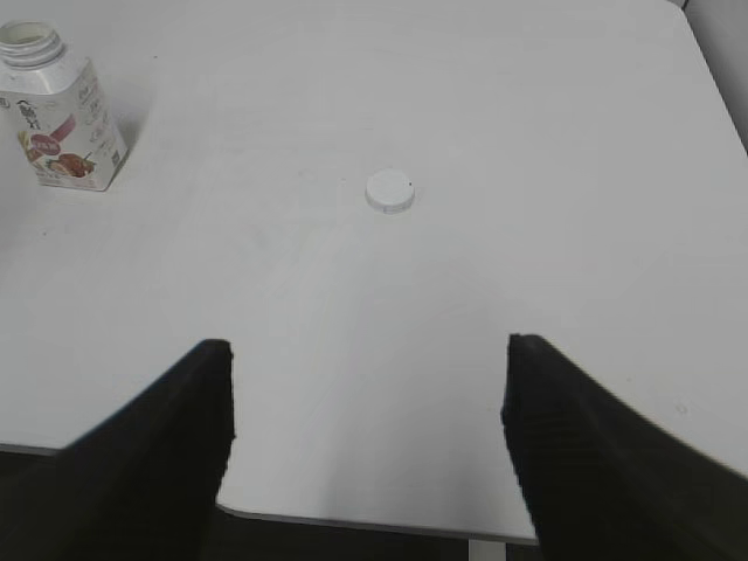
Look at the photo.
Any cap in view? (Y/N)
Y
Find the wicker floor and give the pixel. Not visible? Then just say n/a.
n/a
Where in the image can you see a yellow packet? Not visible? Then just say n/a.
n/a
